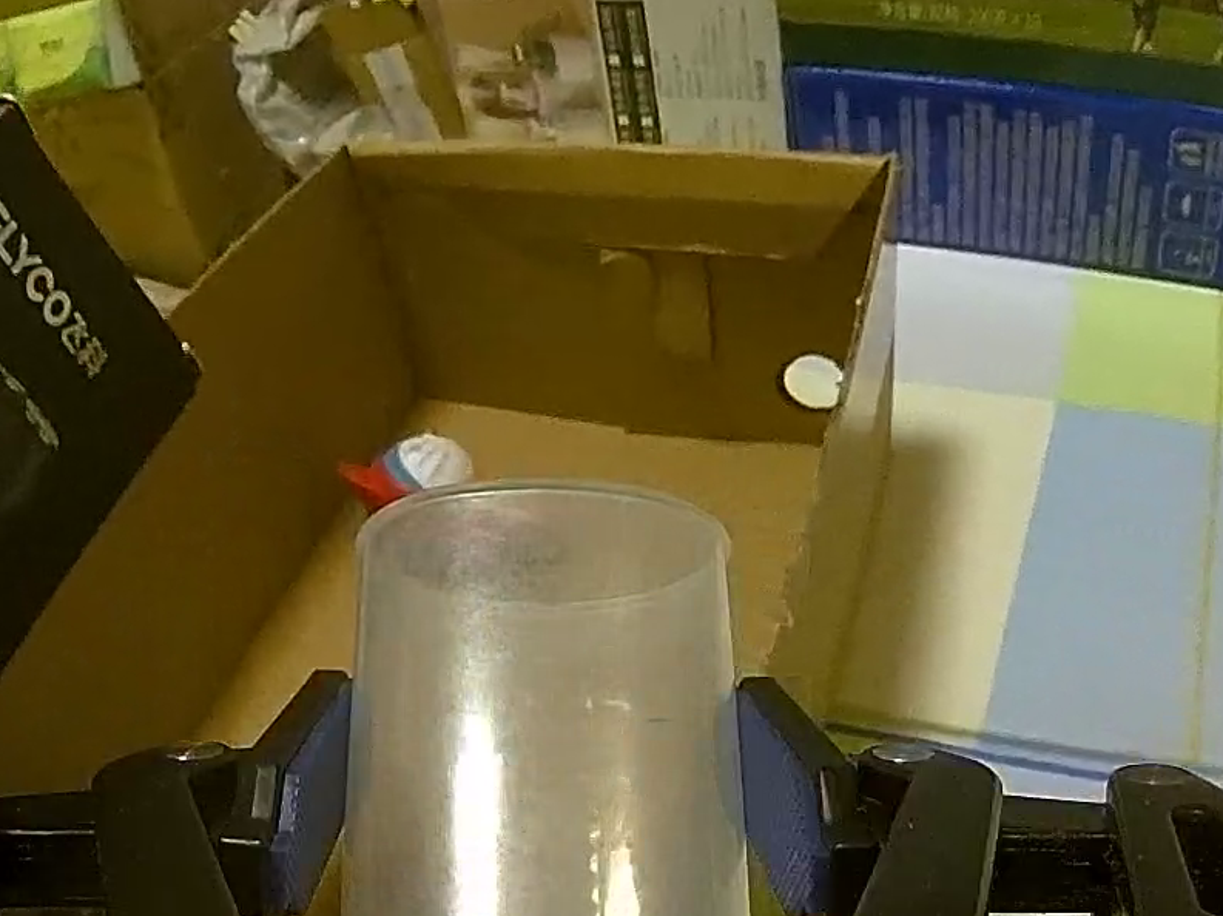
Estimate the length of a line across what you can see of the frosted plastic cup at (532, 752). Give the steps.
Actual size ≈ 4.4 cm
Endpoints: (350, 752), (734, 752)
Size in pixels = 734 - 350 = 384 px
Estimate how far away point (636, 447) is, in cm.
46.6
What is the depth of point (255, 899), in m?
0.10
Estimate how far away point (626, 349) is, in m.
0.45
